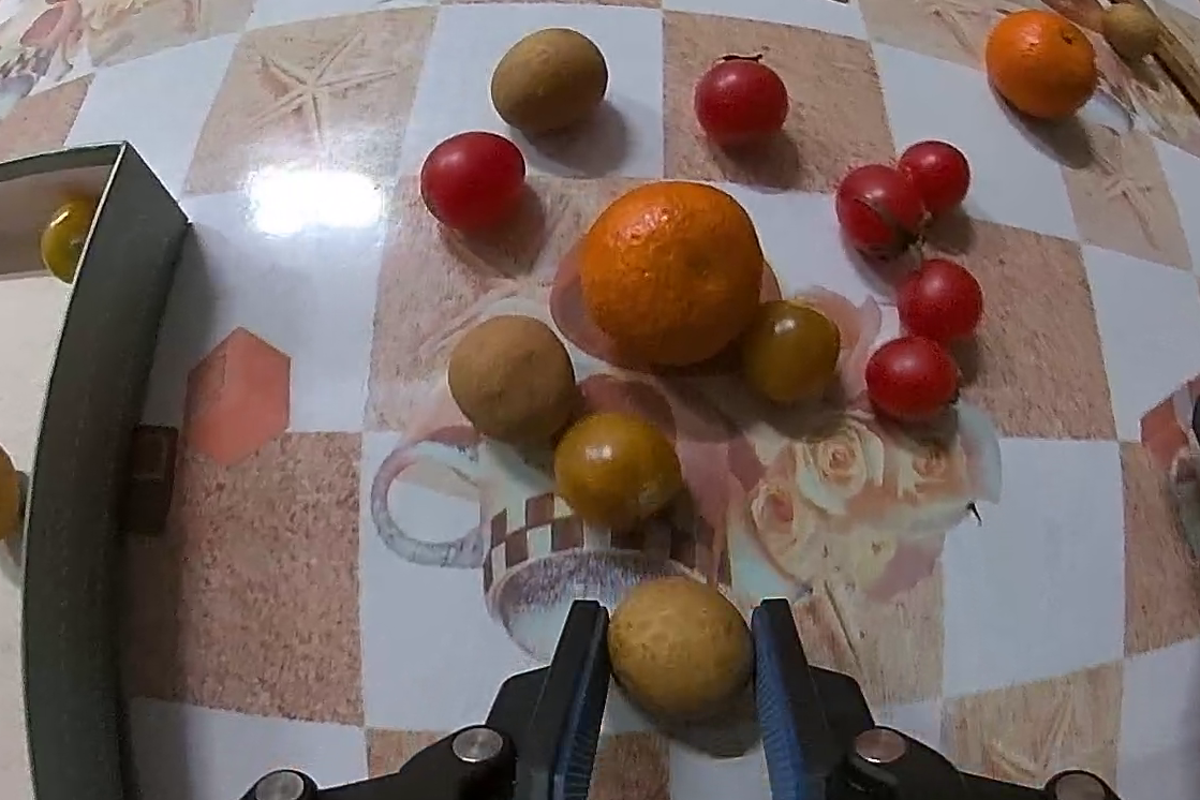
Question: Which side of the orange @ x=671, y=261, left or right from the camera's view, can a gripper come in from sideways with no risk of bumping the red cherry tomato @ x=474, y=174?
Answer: Right

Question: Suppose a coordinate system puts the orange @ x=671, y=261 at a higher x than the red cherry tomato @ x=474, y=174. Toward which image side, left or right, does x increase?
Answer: Right

